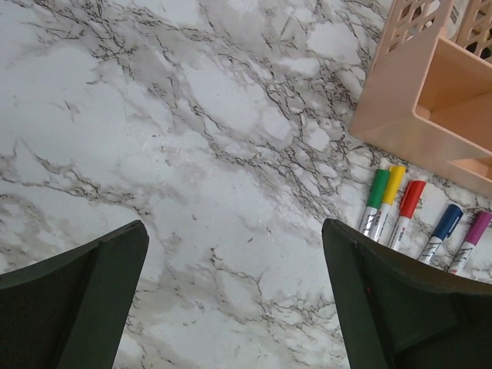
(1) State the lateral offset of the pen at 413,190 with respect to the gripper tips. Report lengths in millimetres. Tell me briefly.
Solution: Something like 177 millimetres to the right.
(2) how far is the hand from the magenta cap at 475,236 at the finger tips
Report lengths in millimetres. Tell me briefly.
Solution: About 309 millimetres from the magenta cap at 475,236.
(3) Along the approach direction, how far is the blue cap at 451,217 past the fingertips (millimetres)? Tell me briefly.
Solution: Approximately 95 millimetres.
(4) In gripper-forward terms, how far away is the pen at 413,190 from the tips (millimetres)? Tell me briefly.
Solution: 112 millimetres in the pointing direction.
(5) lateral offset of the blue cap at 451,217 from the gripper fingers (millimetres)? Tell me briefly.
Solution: Just about 222 millimetres to the right.
